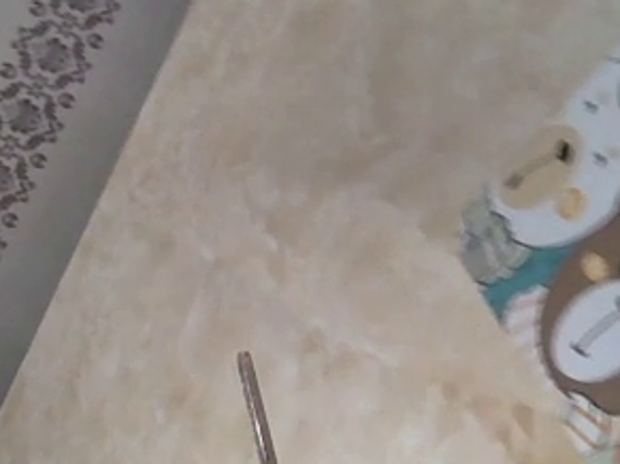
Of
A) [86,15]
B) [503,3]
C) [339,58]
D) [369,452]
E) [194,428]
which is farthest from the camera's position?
[86,15]

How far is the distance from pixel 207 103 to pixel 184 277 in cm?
14.5

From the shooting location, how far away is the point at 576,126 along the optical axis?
0.738ft

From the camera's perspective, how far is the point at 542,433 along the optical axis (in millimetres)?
282

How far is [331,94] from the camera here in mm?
477

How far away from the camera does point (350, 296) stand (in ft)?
1.284

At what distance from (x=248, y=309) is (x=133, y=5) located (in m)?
0.416

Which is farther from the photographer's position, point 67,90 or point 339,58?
point 67,90

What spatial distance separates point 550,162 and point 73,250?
0.623m

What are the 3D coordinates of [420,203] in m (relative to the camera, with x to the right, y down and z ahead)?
(0.050, -0.013, 0.379)

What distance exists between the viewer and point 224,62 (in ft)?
2.005

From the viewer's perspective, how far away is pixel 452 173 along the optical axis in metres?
0.370

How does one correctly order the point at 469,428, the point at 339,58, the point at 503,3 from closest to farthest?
the point at 469,428 → the point at 503,3 → the point at 339,58

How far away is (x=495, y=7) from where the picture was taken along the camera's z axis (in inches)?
15.45

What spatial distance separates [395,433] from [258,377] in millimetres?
107

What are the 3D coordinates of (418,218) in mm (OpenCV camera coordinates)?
(48, -6, 375)

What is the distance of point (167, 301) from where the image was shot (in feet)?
1.757

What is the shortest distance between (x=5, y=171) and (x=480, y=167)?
20.16 inches

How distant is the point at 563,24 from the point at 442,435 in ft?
0.577

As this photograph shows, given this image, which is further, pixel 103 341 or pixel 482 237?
pixel 103 341

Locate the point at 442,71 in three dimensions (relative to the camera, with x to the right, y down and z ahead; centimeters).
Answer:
(6.3, -7.7, 40.5)

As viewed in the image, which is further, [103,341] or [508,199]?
[103,341]

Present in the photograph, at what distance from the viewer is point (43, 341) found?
0.683 metres
